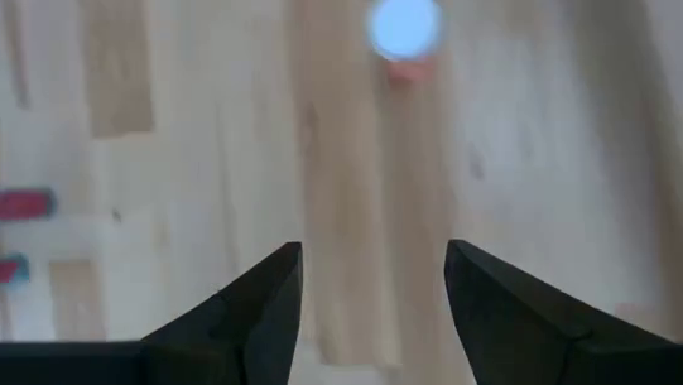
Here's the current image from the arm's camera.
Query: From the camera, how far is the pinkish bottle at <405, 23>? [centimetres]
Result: 15.7 centimetres
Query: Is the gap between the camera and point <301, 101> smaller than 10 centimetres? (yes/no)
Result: No
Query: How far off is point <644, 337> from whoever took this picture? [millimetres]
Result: 61 millimetres
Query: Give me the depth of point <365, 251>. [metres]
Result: 0.225 metres
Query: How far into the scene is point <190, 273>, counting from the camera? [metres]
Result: 0.245 metres
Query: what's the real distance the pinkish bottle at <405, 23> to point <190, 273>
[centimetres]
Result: 18.4 centimetres
